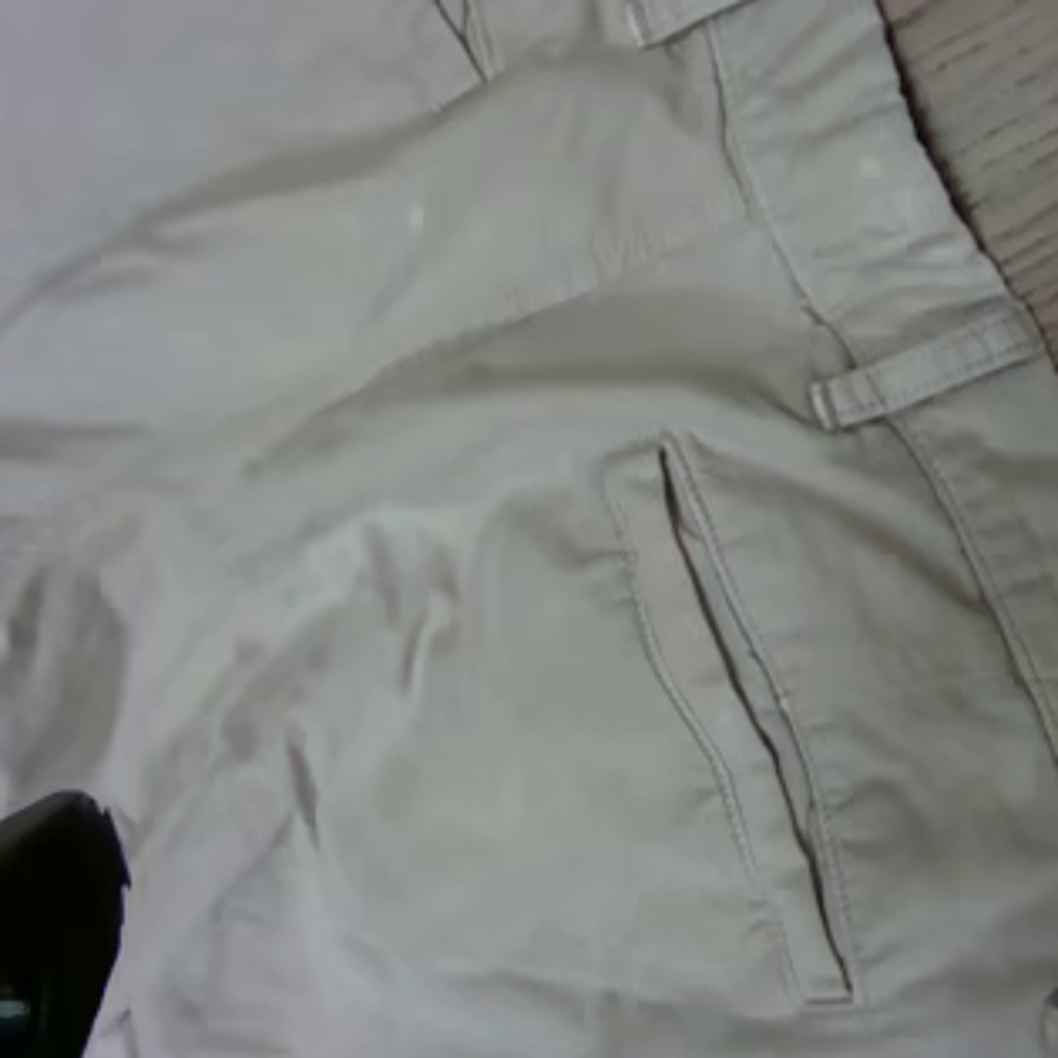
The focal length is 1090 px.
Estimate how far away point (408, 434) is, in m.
0.31
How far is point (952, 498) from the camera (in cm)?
26.2
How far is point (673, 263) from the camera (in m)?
0.28
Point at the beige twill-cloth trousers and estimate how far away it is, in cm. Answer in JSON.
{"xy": [297, 320], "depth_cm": 32.3}
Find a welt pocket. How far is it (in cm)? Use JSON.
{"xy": [723, 693], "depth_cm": 27.9}
